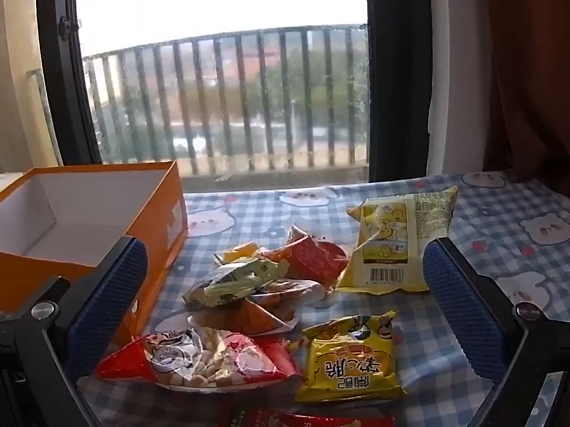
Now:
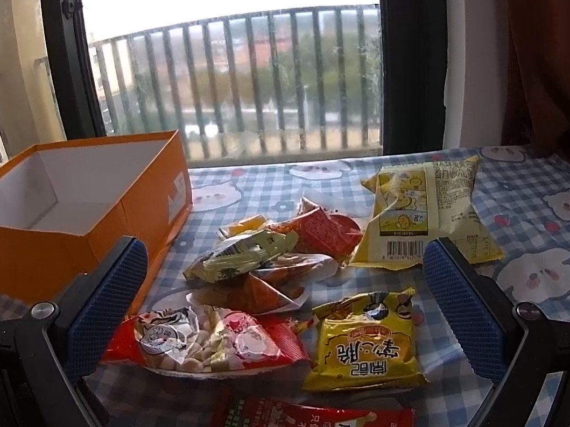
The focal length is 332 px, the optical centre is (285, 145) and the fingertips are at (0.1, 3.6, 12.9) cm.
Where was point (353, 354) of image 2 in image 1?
[340, 370]
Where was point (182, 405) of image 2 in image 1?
[189, 416]
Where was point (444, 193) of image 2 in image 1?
[423, 224]
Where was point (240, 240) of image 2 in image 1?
[236, 268]
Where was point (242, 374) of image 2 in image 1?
[243, 388]
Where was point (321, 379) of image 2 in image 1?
[311, 392]
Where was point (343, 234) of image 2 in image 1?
[330, 261]
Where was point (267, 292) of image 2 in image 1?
[262, 315]
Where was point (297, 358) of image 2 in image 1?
[290, 374]
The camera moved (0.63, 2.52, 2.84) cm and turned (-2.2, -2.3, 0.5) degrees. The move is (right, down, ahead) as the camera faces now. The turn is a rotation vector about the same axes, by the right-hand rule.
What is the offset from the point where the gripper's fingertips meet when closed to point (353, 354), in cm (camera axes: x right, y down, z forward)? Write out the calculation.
Same point in image 1: (340, 370)
Lens distortion: too large to triangulate
Depth ≈ 20.2 cm
Right of the camera ≈ 5.0 cm
Down from the camera ≈ 15.1 cm
Offset = (right, down, depth) − fingertips = (5.0, 15.1, 20.2) − (0.1, 3.6, 12.9) = (4.9, 11.5, 7.3) cm
Between the fingers? no
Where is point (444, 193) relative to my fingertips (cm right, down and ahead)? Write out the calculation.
Same point in image 1: (423, 224)
Lens distortion: too large to triangulate
Depth ≈ 31.4 cm
Right of the camera ≈ 16.5 cm
Down from the camera ≈ 5.0 cm
Offset = (right, down, depth) − fingertips = (16.5, 5.0, 31.4) − (0.1, 3.6, 12.9) = (16.4, 1.4, 18.5) cm
Between the fingers? no
